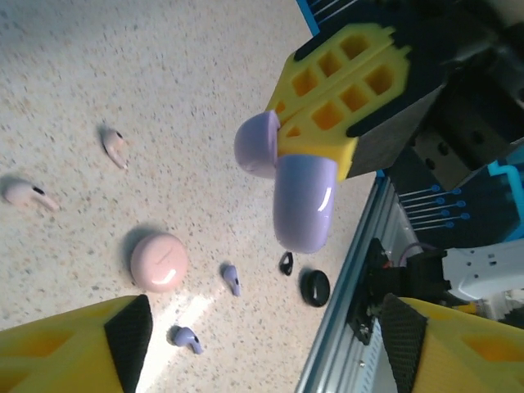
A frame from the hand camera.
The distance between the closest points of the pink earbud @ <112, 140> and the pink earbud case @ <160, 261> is 60 mm.
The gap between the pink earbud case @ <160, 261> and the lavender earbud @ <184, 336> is 39 mm.
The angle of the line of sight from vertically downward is 50 degrees.
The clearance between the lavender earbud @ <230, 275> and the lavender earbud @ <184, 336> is 63 mm.
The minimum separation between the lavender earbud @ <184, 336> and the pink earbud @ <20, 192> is 137 mm.
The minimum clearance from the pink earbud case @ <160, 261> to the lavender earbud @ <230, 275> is 59 mm.
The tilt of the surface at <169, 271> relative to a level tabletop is 4 degrees.
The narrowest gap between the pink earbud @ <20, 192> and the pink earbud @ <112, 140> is 58 mm.
